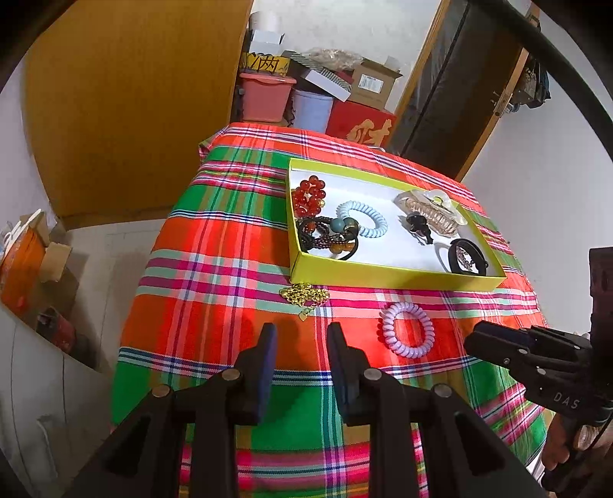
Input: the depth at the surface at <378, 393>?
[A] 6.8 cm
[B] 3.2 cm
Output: A
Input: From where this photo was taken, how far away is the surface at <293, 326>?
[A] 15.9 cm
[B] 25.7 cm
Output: A
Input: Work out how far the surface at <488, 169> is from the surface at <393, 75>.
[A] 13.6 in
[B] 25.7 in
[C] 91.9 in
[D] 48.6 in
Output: D
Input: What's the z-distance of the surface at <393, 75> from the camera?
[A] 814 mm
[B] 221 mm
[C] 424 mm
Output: A
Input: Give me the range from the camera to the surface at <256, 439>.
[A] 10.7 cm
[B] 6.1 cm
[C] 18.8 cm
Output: A
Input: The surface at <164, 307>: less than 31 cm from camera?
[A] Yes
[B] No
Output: A
